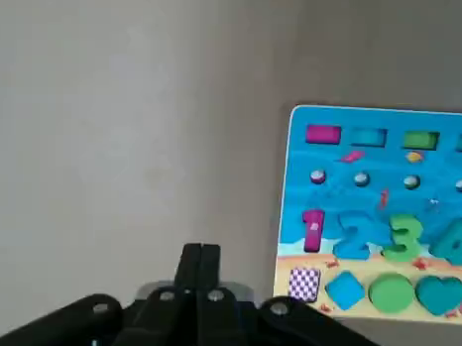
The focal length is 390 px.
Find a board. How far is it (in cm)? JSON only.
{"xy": [410, 213], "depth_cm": 29.3}
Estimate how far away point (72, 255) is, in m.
0.320
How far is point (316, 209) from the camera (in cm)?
29.6
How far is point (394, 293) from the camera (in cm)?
30.9
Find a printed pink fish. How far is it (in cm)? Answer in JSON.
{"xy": [355, 155], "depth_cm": 28.3}
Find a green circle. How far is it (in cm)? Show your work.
Position in the image: (393, 295)
Edge pixels: (376, 308), (405, 278)
Size in the image = sqrt((405 - 376)**2 + (308 - 278)**2) = 42 px
Actual size ~ 3.4 cm
Depth = focal length * actual size / size in the image = 390 * 3.4 / 42 = 31.6 cm
